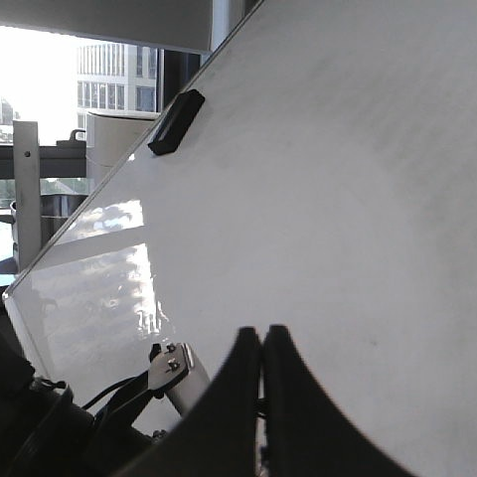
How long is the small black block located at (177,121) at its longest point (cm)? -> around 12cm
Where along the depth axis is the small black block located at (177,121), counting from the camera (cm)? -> around 76cm
